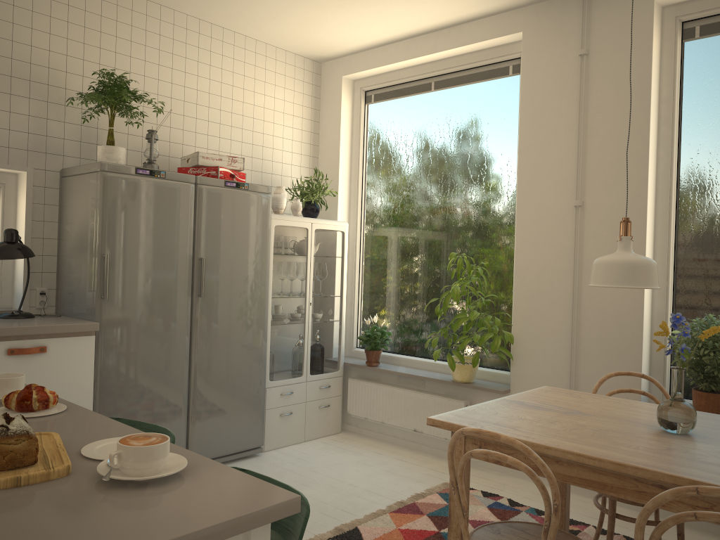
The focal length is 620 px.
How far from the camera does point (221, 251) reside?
378 cm

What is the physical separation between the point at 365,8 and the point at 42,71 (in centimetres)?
195

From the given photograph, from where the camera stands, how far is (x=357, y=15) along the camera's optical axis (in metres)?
4.08

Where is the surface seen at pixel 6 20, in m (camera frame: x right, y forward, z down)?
(-1.90, 3.35, -1.32)

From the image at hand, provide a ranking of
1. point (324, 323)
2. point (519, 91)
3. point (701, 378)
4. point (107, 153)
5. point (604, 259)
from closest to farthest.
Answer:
point (604, 259) < point (701, 378) < point (107, 153) < point (519, 91) < point (324, 323)

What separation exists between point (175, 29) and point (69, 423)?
3271 millimetres

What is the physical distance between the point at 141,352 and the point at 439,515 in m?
1.80

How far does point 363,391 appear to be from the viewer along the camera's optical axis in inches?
179

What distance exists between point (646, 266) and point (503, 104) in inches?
93.1

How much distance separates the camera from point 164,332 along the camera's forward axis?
3510 millimetres

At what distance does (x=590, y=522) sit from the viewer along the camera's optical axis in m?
3.18

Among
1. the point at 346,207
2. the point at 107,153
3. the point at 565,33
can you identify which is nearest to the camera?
the point at 107,153

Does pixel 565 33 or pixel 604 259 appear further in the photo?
pixel 565 33

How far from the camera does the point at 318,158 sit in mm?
5071

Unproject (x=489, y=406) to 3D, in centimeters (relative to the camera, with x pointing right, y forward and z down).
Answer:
(48, 233, 53)

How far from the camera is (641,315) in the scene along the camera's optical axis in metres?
3.35

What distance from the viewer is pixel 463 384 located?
157 inches

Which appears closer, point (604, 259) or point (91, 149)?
point (604, 259)

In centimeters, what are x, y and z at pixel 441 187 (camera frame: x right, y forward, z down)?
(59, 446, -56)

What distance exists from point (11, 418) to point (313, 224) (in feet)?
10.9

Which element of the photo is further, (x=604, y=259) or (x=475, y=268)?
(x=475, y=268)

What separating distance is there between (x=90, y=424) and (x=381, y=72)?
12.6 ft

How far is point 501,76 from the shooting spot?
415cm
